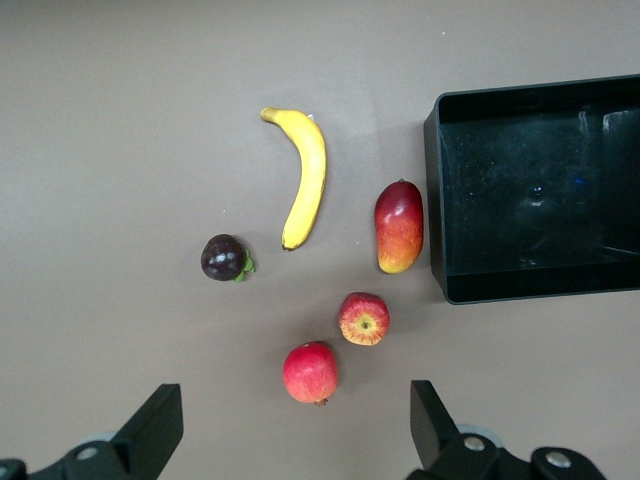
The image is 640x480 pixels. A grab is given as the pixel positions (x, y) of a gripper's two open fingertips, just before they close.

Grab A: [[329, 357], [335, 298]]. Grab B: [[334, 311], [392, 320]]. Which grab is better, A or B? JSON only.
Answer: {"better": "B", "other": "slips"}

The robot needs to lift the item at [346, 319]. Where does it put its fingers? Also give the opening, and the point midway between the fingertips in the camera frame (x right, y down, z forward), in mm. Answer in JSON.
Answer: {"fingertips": [[332, 323], [395, 309]], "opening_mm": 87, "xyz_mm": [54, 97, 524]}

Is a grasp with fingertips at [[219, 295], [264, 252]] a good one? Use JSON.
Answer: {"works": false, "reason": "slips"}

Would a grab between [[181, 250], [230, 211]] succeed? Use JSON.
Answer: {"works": false, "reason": "misses"}

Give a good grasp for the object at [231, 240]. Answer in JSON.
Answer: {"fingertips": [[208, 231], [244, 283]]}

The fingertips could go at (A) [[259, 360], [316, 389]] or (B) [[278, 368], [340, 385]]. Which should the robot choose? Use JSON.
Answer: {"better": "B", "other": "finger_hits_object"}

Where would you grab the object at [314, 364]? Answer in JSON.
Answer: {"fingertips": [[278, 366], [343, 375]]}

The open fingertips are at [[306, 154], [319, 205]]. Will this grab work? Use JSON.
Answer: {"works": false, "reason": "too_narrow"}

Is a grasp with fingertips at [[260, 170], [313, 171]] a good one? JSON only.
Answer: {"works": false, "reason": "finger_hits_object"}

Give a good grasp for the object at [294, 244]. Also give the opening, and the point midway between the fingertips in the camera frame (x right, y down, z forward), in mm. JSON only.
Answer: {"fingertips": [[293, 179], [334, 172]], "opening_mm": 56, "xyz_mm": [-12, -93, 526]}

